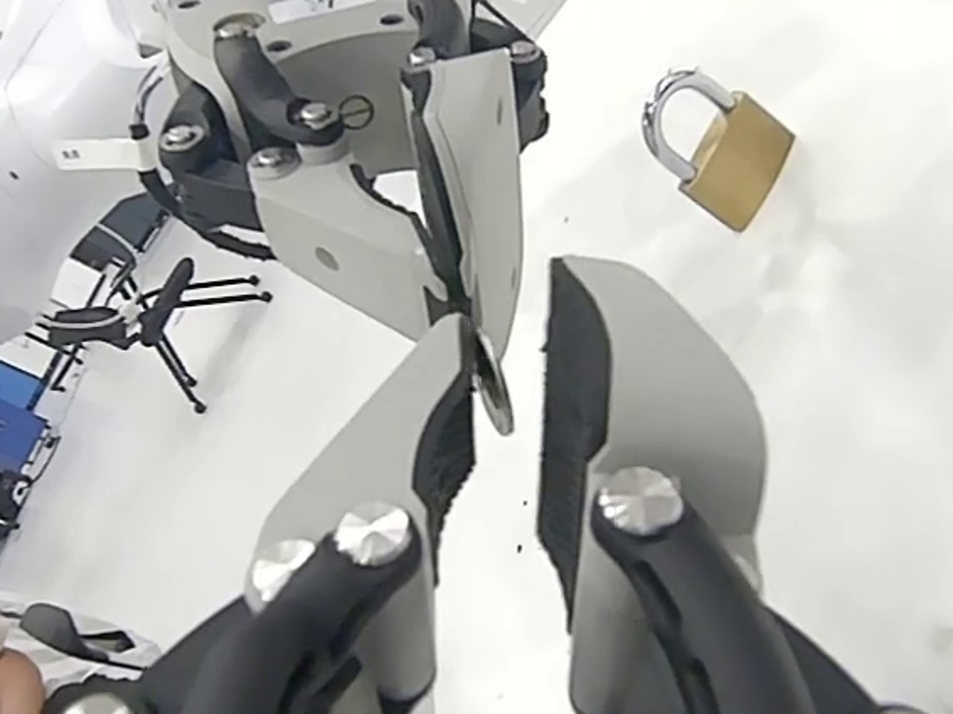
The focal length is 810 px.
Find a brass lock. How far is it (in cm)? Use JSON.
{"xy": [734, 154], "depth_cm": 30.3}
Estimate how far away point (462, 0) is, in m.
0.181
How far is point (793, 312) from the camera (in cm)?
26.9
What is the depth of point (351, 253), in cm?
14.9
